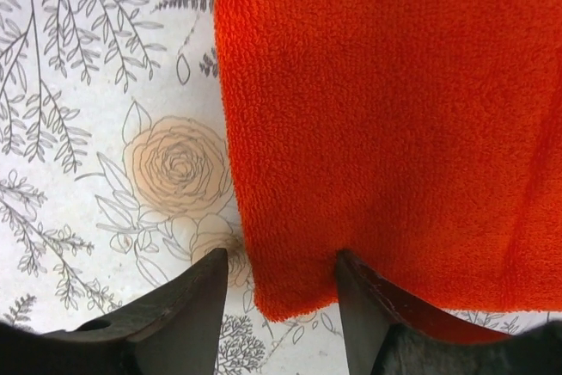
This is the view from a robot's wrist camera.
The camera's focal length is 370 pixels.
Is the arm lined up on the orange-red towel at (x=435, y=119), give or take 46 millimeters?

no

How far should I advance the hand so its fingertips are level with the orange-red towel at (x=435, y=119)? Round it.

2 centimeters more.

